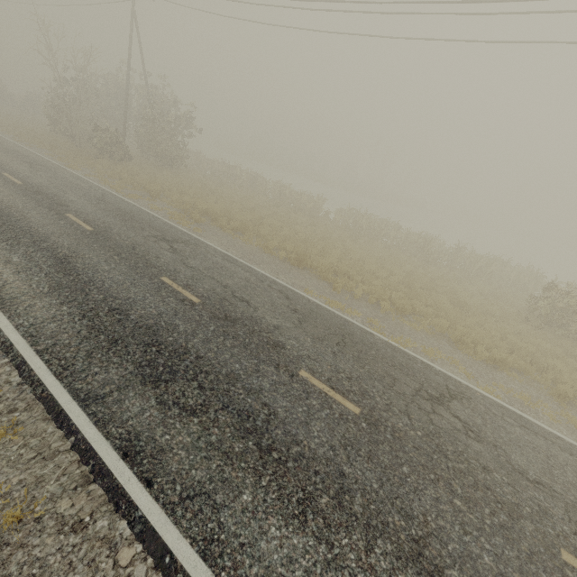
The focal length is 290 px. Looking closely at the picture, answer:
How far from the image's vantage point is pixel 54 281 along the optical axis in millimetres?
7312

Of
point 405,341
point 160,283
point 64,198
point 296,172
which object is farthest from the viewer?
point 296,172

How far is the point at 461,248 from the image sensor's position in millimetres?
20469

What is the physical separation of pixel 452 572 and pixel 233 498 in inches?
122

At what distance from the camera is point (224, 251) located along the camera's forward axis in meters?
12.2

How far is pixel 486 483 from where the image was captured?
520 centimetres

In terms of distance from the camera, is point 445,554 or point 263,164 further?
point 263,164

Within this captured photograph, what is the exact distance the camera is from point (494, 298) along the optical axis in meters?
15.8

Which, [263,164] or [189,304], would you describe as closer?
[189,304]

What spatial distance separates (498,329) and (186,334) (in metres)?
12.0

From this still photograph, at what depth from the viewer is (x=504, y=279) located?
61.8 ft

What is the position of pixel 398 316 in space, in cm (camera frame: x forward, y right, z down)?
(1113, 423, 110)

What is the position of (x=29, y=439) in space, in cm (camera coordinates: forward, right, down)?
(423, -380, 222)

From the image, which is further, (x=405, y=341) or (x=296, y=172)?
(x=296, y=172)

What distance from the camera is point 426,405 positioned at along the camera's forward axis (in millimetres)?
6680

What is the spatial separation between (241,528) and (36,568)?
223 centimetres

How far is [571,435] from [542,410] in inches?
29.7

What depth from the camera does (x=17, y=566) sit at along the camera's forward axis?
314 centimetres

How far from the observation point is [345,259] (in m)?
15.5

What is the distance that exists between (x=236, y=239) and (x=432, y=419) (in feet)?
36.7

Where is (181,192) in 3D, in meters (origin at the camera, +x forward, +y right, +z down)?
(18.55, -6.87, -6.17)

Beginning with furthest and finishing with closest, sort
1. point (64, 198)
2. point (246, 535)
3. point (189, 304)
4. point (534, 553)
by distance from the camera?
point (64, 198)
point (189, 304)
point (534, 553)
point (246, 535)
